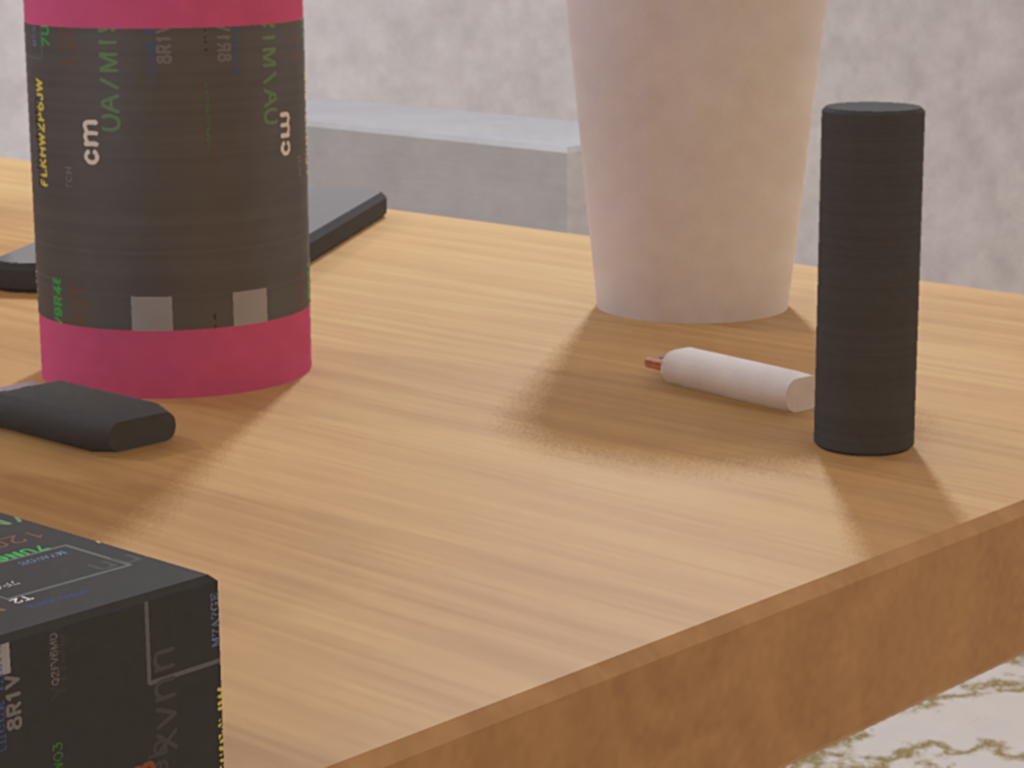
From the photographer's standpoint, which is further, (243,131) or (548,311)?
(548,311)

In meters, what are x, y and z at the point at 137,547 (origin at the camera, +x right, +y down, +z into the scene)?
(-0.063, 0.028, 0.395)

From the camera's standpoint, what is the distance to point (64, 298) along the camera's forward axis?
50.8cm

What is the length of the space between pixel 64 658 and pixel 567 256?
1.417ft

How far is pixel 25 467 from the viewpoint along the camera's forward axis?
0.448 meters

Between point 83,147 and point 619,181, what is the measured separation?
0.145m

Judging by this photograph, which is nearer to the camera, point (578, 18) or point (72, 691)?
point (72, 691)

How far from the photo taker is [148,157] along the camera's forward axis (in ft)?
1.620

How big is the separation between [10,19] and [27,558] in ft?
9.448

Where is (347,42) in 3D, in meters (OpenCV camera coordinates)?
(-0.230, -0.476, 3.260)

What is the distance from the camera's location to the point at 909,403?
1.489 feet

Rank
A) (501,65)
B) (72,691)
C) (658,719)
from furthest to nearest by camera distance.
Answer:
(501,65)
(658,719)
(72,691)

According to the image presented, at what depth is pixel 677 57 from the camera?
56.4cm

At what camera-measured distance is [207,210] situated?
498 millimetres

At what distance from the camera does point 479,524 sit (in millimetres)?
408

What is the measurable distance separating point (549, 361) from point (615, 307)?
0.058 meters

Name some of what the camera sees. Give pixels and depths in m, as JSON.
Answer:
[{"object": "cylinder", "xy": [868, 277], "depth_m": 0.445}]

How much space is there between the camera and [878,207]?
1.449 ft
